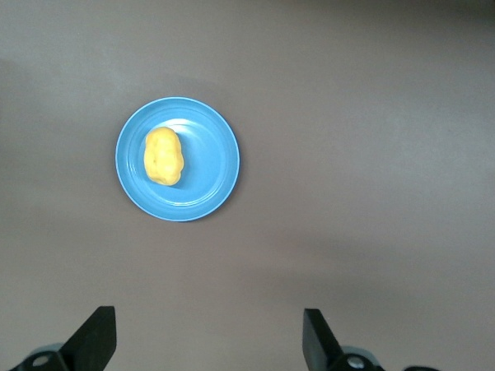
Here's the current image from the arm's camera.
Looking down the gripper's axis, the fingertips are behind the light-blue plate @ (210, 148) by 37.3 cm.
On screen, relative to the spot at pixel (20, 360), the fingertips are higher.
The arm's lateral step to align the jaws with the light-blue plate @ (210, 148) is 2.3 cm to the left.
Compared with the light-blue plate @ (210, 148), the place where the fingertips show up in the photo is lower.
